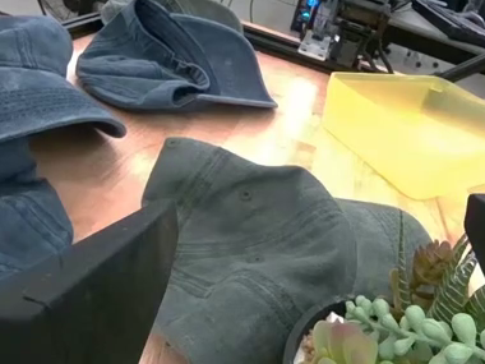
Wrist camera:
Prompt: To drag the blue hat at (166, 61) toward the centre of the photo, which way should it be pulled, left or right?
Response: right

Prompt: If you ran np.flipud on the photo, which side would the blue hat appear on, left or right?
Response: left

